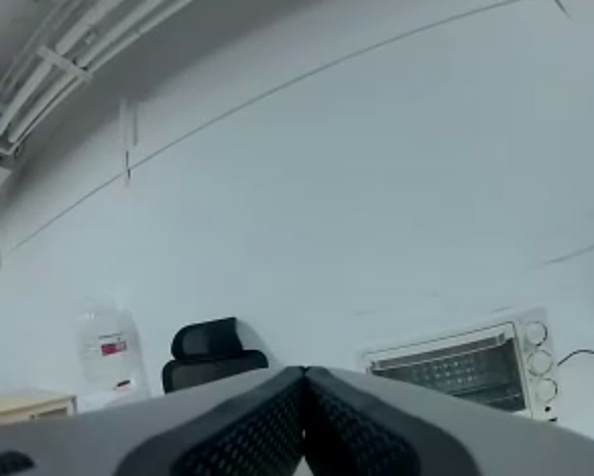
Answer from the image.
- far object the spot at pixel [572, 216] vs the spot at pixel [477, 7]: The spot at pixel [477, 7].
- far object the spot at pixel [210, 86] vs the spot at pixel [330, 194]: The spot at pixel [210, 86].
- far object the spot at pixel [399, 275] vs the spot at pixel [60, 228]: The spot at pixel [60, 228].
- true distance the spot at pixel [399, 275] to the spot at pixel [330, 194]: 0.40 m.
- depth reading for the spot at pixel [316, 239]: 1.17 m.
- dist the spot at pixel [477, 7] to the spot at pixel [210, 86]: 1.33 m.
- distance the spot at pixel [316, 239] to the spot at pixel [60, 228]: 2.08 m.
